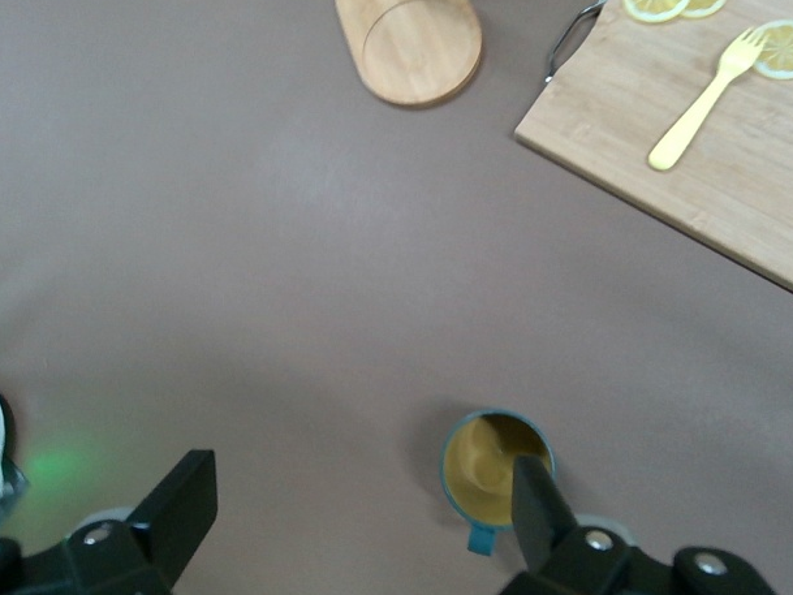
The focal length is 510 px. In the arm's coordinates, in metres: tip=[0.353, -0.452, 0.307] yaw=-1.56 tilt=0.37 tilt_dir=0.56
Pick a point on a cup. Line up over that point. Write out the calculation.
Cup: pixel (491, 474)
Spot straight below the gripper: (456, 430)
Gap right in the image: about 0.031 m
Gap up in the image: about -0.035 m
Image right, in the arm's axes = (cos(yaw), sin(yaw)) = (cos(-1.56), sin(-1.56)) = (0.011, -1.000)
Image up, in the arm's axes = (-sin(yaw), cos(yaw)) = (1.000, 0.011)
Move = gap right * image right + gap up * image up = 0.031 * (0.011, -1.000) + (-0.035) * (1.000, 0.011) = (-0.035, -0.031) m
New position = tip + move = (0.353, -0.452) + (-0.035, -0.031) = (0.318, -0.483) m
Distance to move = sqrt((-0.035)^2 + (-0.031)^2) = 0.047 m
Lined up before moving (within 0.02 m)? 0.047 >= 0.02, so no
